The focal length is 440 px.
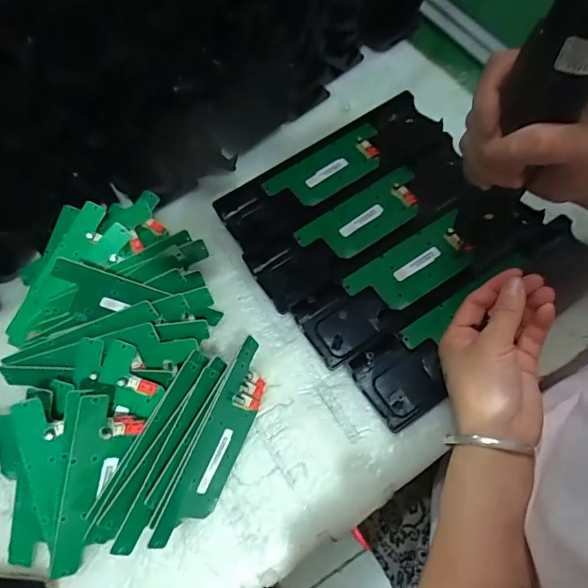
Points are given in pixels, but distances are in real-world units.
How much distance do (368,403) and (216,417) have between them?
0.127 meters

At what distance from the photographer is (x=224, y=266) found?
0.432m

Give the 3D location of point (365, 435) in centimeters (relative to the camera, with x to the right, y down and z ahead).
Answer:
(5.9, 11.6, 35.8)

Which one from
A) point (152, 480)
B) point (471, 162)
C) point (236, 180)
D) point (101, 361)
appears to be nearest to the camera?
point (471, 162)

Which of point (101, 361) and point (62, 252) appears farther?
point (62, 252)

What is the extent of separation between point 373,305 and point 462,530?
185 mm

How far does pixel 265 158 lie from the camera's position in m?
0.482

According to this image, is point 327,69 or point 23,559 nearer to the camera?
point 23,559

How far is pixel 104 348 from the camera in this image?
0.349 meters

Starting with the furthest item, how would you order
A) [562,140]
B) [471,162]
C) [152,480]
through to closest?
[152,480] > [471,162] > [562,140]

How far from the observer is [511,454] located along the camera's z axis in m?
0.274

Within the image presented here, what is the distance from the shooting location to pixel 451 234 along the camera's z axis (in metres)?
0.411

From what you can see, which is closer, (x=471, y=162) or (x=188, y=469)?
(x=471, y=162)

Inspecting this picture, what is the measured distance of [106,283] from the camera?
346 mm

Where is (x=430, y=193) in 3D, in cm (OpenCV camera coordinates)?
(13.6, -10.0, 43.6)

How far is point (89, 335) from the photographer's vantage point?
1.144ft

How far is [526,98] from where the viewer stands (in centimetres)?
23.5

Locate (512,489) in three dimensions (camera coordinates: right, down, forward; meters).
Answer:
(0.137, 0.122, 0.274)

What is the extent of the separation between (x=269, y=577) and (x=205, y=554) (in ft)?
0.167

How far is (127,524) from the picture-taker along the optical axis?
306 mm

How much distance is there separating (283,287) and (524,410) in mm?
217

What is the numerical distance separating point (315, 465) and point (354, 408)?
5.7cm

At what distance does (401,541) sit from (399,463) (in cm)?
16.4
